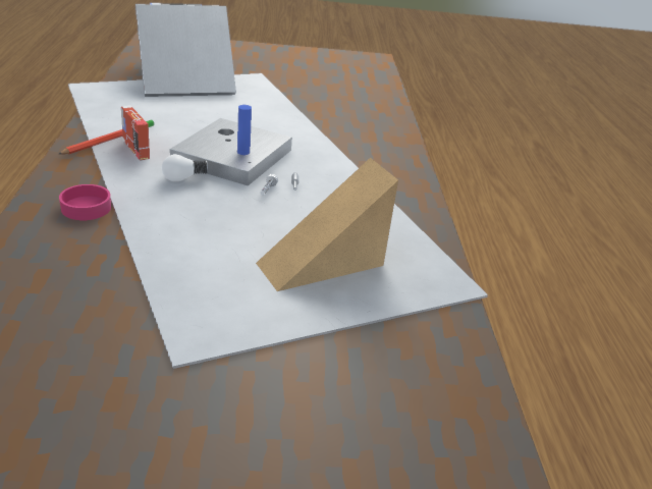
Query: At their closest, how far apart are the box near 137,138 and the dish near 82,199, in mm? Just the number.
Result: 96
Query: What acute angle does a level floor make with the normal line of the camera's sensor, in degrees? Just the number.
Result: 33
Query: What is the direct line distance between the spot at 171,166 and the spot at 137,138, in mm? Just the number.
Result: 80
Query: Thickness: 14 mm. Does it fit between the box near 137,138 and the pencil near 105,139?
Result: No
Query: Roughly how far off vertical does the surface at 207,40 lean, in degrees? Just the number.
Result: 41
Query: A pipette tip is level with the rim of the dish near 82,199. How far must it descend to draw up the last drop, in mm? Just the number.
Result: 14
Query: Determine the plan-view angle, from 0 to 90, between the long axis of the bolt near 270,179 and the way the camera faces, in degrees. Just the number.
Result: 11
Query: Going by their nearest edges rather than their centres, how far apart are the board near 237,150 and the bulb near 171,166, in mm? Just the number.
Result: 6
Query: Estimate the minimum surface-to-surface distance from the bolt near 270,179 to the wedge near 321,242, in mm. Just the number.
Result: 117
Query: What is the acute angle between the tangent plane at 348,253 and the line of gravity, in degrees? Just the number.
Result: 0
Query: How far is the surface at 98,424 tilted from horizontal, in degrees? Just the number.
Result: 0
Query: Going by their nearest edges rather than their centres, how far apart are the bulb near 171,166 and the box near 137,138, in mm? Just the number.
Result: 49
